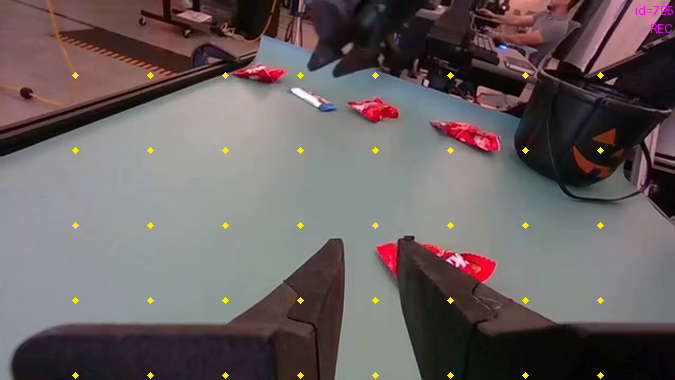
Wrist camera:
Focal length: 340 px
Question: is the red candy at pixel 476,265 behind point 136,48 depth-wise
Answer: no

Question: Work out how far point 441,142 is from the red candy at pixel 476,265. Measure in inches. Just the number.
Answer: 11.6

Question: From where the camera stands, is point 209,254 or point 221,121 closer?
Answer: point 209,254

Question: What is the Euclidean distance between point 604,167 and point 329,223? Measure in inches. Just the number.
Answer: 16.2

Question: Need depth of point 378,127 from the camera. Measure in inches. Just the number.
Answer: 21.3

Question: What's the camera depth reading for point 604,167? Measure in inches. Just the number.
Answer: 18.5

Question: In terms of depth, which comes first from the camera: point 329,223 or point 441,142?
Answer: point 329,223

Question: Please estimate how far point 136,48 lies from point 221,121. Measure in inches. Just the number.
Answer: 134.6

